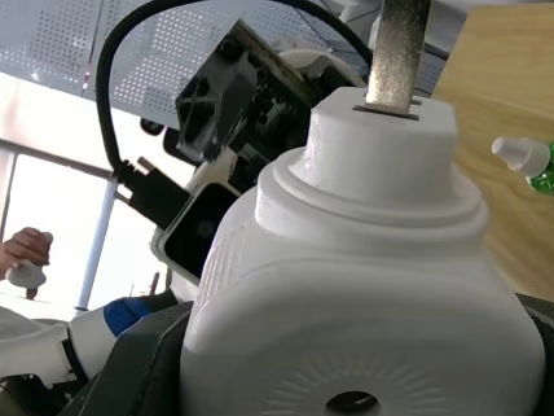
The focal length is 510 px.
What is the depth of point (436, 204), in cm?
7.4
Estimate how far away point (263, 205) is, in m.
0.08
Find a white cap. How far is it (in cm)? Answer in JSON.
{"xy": [526, 156], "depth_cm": 38.9}
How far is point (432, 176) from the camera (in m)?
0.07
